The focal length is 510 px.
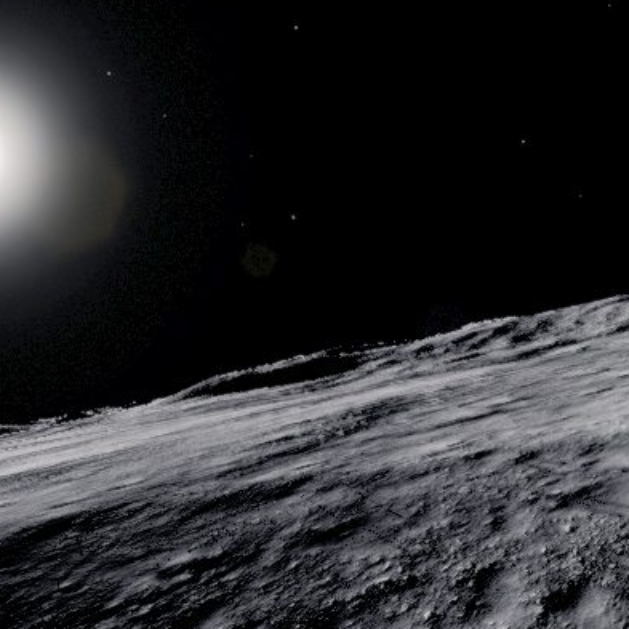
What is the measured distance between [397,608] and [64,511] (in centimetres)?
1136

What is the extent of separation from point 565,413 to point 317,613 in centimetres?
813

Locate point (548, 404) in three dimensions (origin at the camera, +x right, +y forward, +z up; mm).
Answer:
(6462, 13883, -2507)

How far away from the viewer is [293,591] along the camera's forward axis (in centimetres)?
759

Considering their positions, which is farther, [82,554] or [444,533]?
[82,554]

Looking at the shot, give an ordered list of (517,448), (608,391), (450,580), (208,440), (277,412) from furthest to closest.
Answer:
(277,412), (208,440), (608,391), (517,448), (450,580)

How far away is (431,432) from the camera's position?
13783mm

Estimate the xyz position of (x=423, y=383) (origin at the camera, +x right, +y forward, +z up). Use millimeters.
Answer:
(7036, 32496, -4474)

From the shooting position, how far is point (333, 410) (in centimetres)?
2474

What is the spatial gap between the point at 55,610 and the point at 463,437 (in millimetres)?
8800

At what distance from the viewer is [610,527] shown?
6704 millimetres

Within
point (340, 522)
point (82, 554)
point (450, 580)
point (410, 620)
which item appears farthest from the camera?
point (82, 554)

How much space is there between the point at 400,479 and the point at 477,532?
282 centimetres

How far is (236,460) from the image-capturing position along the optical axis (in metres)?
16.6

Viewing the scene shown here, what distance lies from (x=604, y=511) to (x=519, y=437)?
3.84 metres

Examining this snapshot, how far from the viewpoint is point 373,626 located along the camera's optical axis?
6313mm

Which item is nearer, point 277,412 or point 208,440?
point 208,440

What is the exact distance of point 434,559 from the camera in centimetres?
730

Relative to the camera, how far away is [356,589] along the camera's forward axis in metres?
7.16

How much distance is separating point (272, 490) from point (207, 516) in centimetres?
148

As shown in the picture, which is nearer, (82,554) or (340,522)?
(340,522)

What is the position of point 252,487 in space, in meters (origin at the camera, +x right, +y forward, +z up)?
(-1.42, 12.36, -4.10)

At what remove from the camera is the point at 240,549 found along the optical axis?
9403 millimetres
